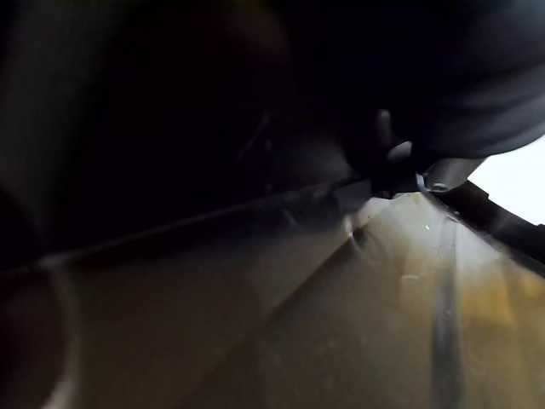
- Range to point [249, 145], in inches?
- Roughly 2.7in from the viewpoint.
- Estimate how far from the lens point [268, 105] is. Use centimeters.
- Roughly 7.2cm.
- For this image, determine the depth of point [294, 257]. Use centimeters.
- About 7.5cm.
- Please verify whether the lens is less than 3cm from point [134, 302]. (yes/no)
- no
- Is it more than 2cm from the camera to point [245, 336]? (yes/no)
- yes
